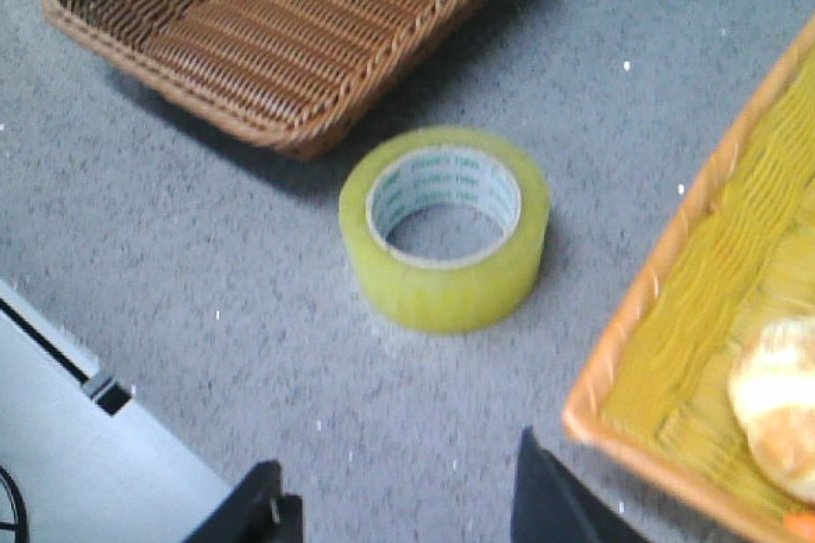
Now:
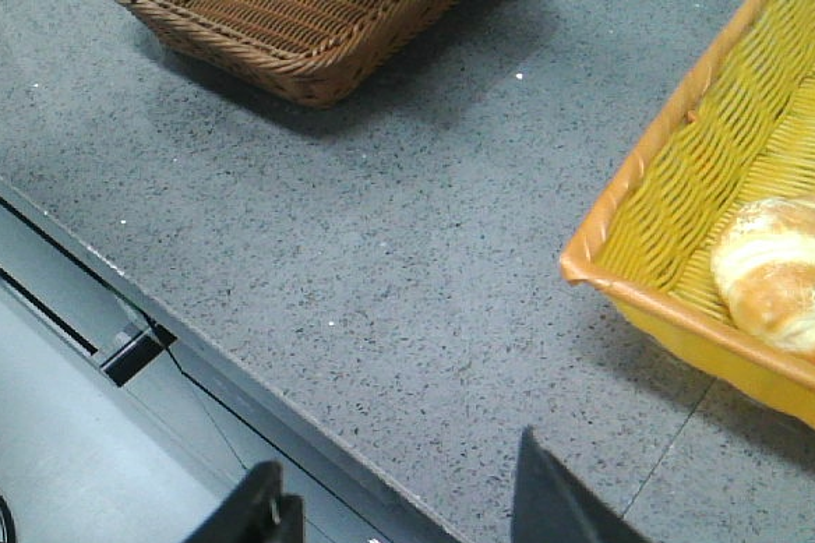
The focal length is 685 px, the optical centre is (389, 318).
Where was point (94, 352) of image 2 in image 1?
[84, 381]
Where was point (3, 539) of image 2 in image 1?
[14, 520]
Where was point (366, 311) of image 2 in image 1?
[356, 412]
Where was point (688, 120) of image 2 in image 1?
[710, 212]
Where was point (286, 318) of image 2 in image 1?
[271, 419]
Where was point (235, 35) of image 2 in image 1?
[209, 98]
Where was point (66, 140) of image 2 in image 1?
[32, 196]
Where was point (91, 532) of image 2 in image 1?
[100, 515]
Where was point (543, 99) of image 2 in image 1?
[549, 150]
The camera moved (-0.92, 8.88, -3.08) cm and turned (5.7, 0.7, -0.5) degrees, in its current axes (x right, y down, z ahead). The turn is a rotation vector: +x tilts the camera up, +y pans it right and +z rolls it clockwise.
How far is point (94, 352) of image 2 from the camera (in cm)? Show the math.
Same point in image 1: (84, 381)
Lens distortion: small
Corrected for the turn = (84, 381) rotated by (-5.7, -0.7, 0.5) degrees = (69, 448)
Shift in y = 448 − 352 = 96 px
Pixels from centre = 448 − 318 = 130 px
Depth = (focal length × move down − pixels from centre × move ahead) / shift = (685 × 8.88 − 130 × (-3.08)) / 96 = (6082.8 − (-400.4)) / 96 = 6483.2 / 96 = 67.5 cm
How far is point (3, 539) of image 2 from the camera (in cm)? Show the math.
Same point in image 1: (14, 520)
Lens distortion: small
Corrected for the turn = (14, 520) rotated by (-5.7, -0.7, 0.5) degrees = (-13, 595)
Shift in y = 595 − 539 = 56 px
Pixels from centre = 595 − 318 = 277 px
Depth = (focal length × move down − pixels from centre × move ahead) / shift = (685 × 8.88 − 277 × (-3.08)) / 56 = (6082.8 − (-853.16)) / 56 = 6935.96 / 56 = 123.9 cm
